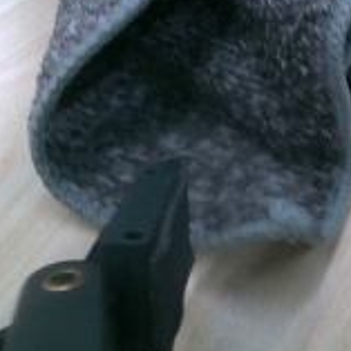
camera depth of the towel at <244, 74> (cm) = 13
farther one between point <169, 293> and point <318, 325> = point <318, 325>
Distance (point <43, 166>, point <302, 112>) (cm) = 7
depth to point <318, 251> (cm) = 13
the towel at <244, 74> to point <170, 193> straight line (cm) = 5
